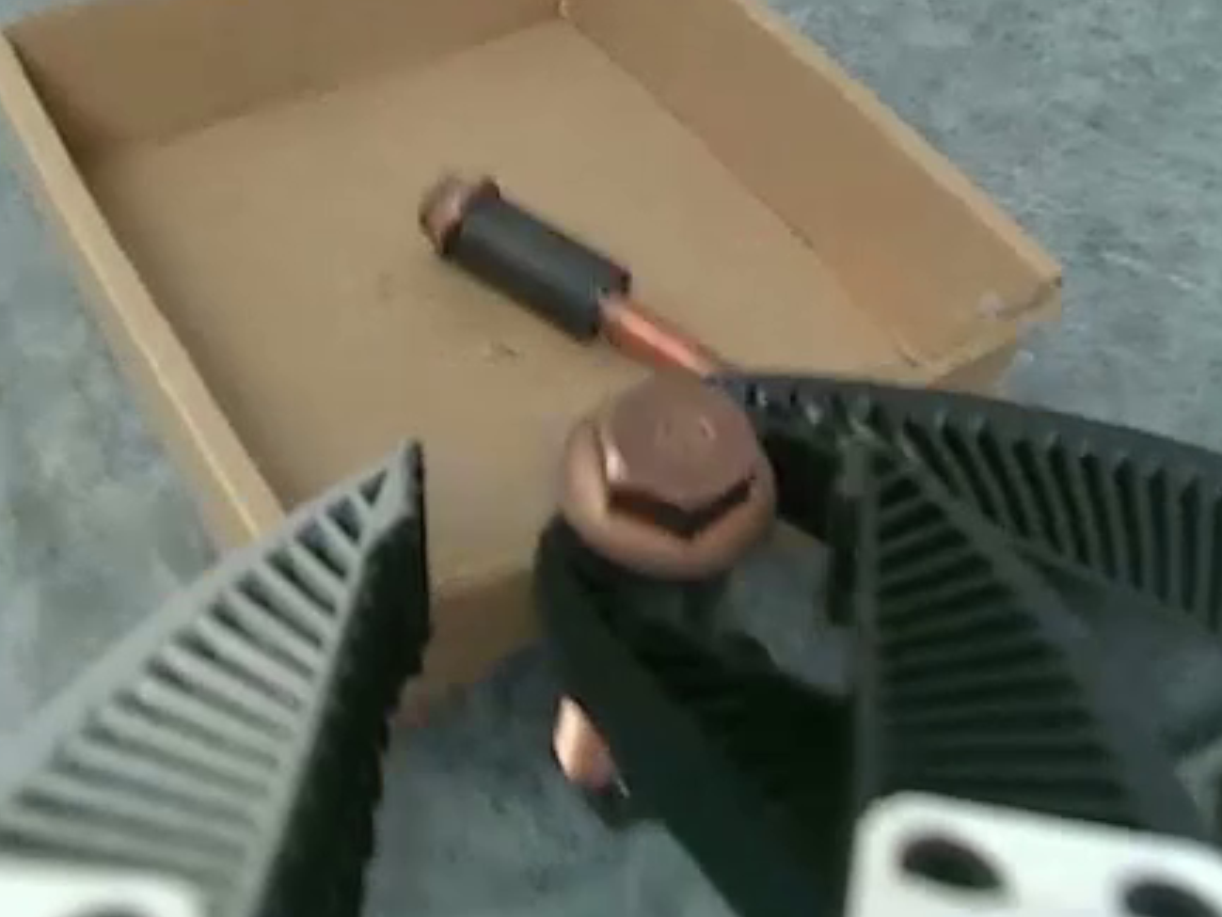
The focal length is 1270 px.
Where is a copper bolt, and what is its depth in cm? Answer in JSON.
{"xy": [667, 489], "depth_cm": 11.4}
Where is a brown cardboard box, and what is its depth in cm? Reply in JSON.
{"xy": [235, 134], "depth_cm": 26.1}
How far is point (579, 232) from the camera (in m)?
0.253
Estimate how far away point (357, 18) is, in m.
0.270
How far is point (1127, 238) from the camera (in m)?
0.267
